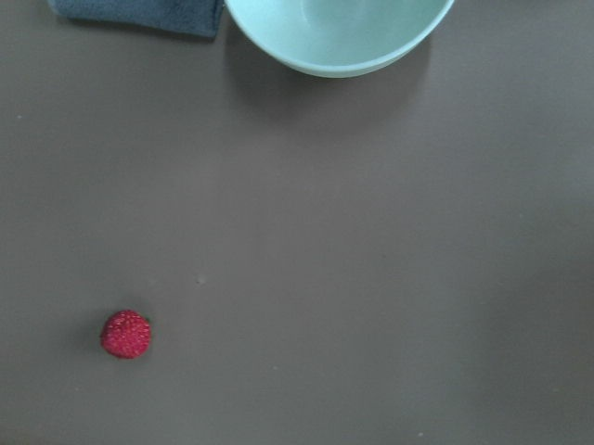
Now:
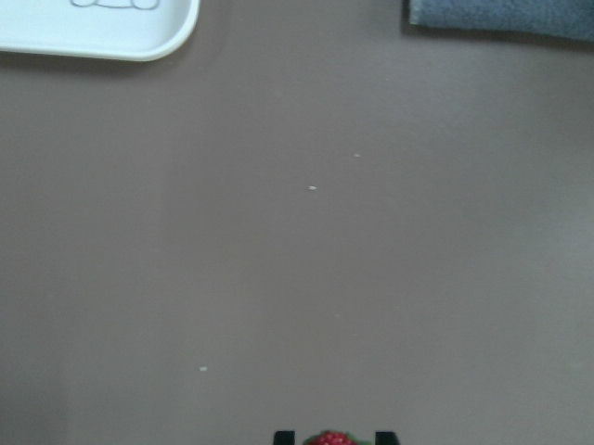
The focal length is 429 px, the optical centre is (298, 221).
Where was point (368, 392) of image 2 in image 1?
[18, 292]
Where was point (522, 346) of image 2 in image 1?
[119, 261]
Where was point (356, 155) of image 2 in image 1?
[20, 116]
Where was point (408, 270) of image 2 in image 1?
[49, 203]
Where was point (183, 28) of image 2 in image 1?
out of view
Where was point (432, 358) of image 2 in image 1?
[60, 268]
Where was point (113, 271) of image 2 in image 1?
out of view
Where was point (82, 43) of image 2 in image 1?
out of view
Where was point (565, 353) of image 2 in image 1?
[147, 268]
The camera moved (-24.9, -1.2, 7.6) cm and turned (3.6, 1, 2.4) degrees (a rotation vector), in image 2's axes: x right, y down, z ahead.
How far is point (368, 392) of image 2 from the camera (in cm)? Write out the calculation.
Same point in image 1: (18, 292)
Lens distortion: small
Without the rotation = (18, 292) rotated by (-3.6, -1, -2.4) degrees = (7, 333)
Disparity in x = 7 − 368 = -361 px
Pixels from centre = 7 − 298 = -291 px
Depth = (focal length × move right − pixels from centre × move ahead) / disparity = (429 × (-24.9) − (-291) × 7.6) / (-361) = (-10682.1 − (-2211.6)) / (-361) = -8470.5 / (-361) = 23.5 cm
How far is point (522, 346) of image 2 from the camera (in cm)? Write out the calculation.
Same point in image 1: (119, 261)
Lens distortion: small
Without the rotation = (119, 261) rotated by (-3.6, -1, -2.4) degrees = (111, 297)
Disparity in x = 111 − 522 = -411 px
Pixels from centre = 111 − 298 = -187 px
Depth = (focal length × move right − pixels from centre × move ahead) / disparity = (429 × (-24.9) − (-187) × 7.6) / (-411) = (-10682.1 − (-1421.2)) / (-411) = -9260.9 / (-411) = 22.5 cm
